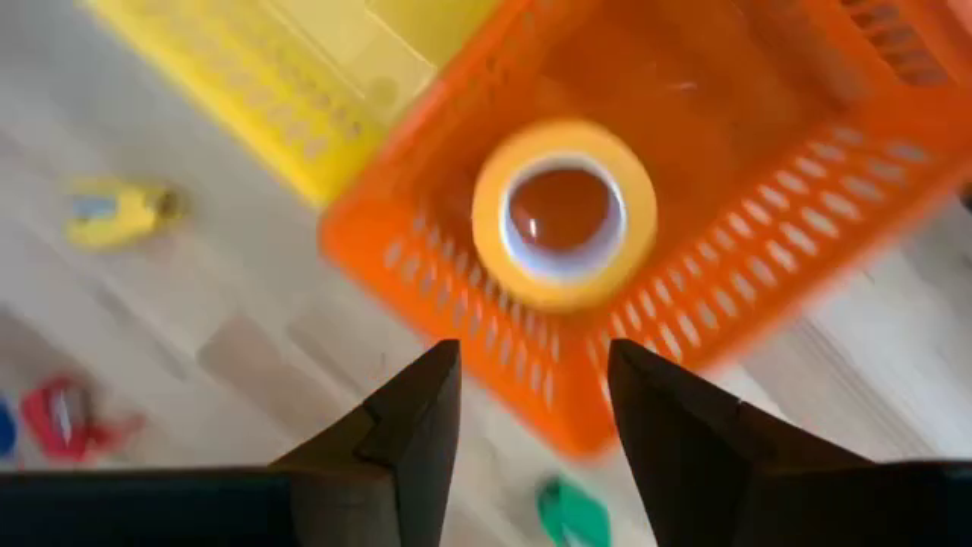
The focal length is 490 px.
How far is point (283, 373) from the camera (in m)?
0.226
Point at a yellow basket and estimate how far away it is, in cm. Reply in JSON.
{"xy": [306, 70], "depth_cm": 17.1}
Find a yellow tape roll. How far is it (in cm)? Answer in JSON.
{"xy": [562, 281], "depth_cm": 17.1}
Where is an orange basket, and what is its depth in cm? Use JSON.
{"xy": [784, 104], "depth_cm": 16.5}
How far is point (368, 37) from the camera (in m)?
0.172
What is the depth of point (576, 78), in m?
0.170
